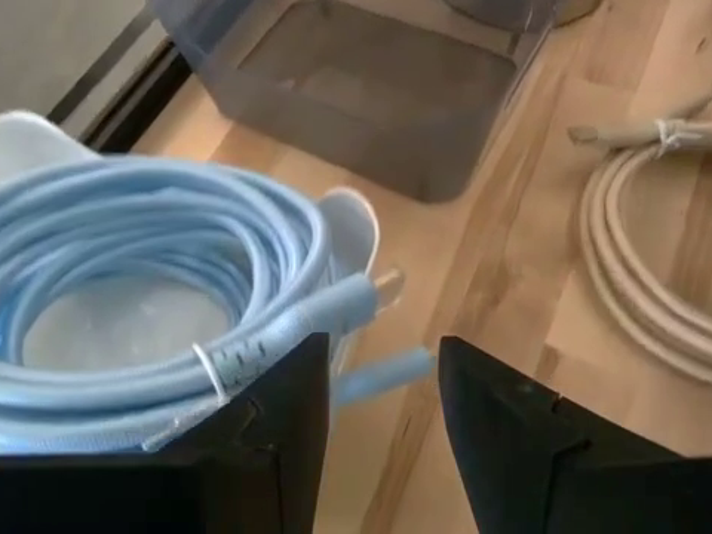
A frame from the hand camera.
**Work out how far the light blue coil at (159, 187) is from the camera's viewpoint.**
20.1cm

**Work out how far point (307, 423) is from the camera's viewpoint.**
7.6cm

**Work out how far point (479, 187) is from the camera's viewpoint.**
27.7cm

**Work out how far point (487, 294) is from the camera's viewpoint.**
25.0cm

